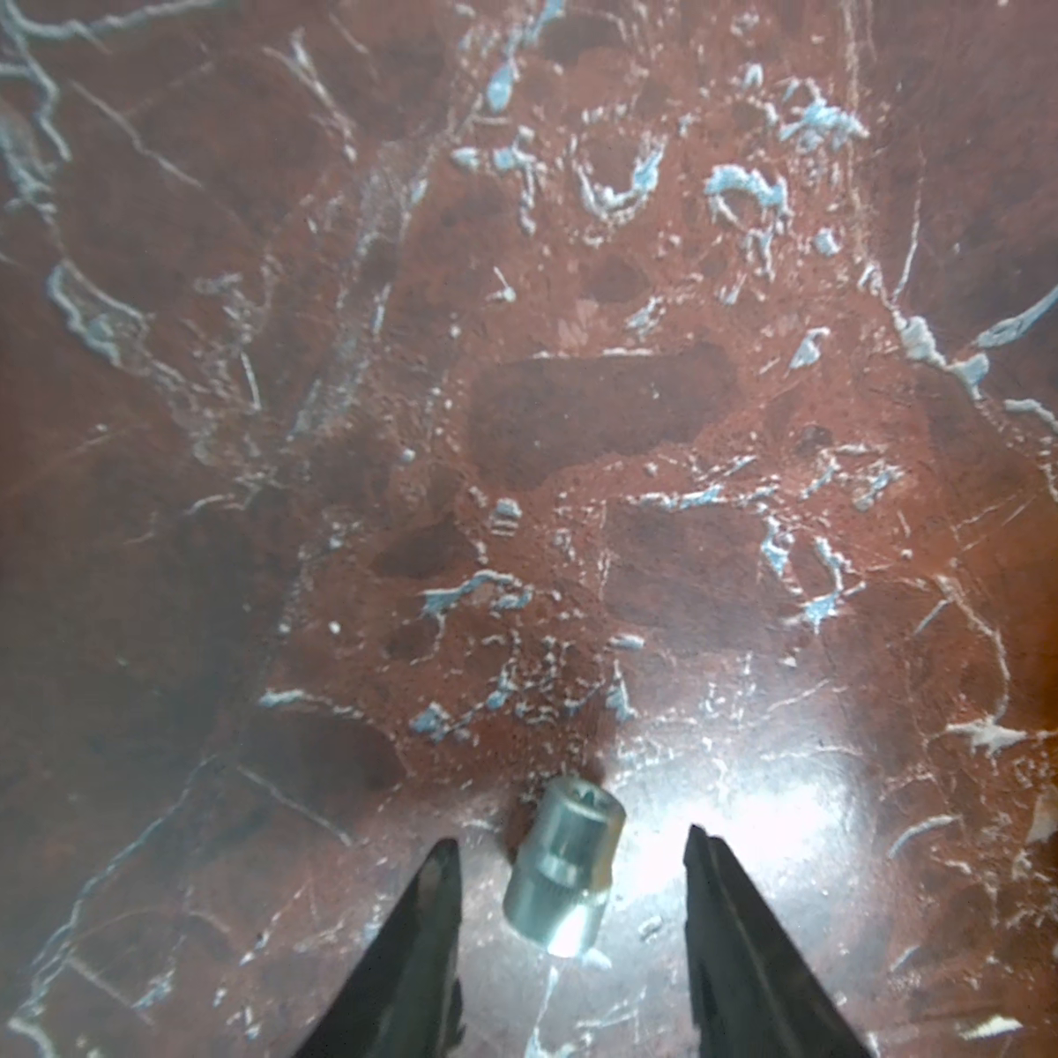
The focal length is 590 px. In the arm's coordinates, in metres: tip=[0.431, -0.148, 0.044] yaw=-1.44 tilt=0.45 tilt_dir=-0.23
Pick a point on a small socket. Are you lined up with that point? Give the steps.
Small socket: pixel (565, 867)
Spot straight below the gripper: (567, 825)
Gap right in the picture ~ -0.001 m
Gap up in the picture ~ -0.006 m
Picture right, in the arm's axes = (cos(yaw), sin(yaw)) = (cos(-1.44), sin(-1.44)) = (0.130, -0.991)
Picture up, in the arm's axes = (-sin(yaw), cos(yaw)) = (0.991, 0.130)
Move = gap right * picture right + gap up * picture up = -0.001 * (0.130, -0.991) + (-0.006) * (0.991, 0.130) = (-0.006, 0.000) m
Goal = tip + move = (0.431, -0.148) + (-0.006, 0.000) = (0.425, -0.148) m
Distance to move = sqrt((-0.006)**2 + 0.000**2) = 0.006 m
Lined up (within 0.02 m)? 0.006 < 0.02, so yes
